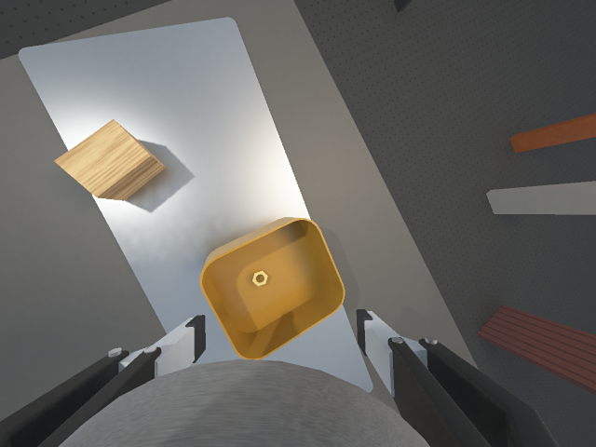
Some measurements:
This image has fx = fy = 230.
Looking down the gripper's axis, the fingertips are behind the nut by 125 millimeters.
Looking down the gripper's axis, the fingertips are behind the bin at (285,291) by 141 millimeters.
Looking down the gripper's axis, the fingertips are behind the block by 36 millimeters.
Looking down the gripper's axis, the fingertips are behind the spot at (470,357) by 261 millimeters.
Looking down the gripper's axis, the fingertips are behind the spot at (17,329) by 72 millimeters.
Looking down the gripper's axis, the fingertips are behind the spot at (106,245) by 86 millimeters.
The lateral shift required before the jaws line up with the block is 140 millimeters to the left.
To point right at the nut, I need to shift 31 millimeters to the left and 3 millimeters up.
